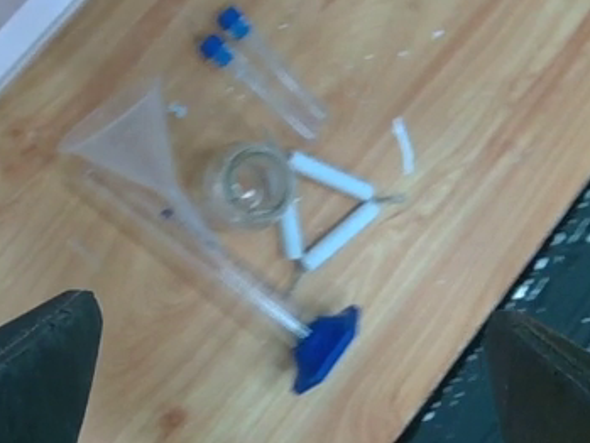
The 3D distance between the point at column 207, row 261 and the point at column 235, row 313 comes to 34 mm.
The picture puts the point at column 105, row 352 at a depth of 397 mm.
From the lens, the point at column 119, row 48 is about 398 mm away.
The distance of the point at column 443, row 80 from the point at column 105, row 352 is about 255 mm.
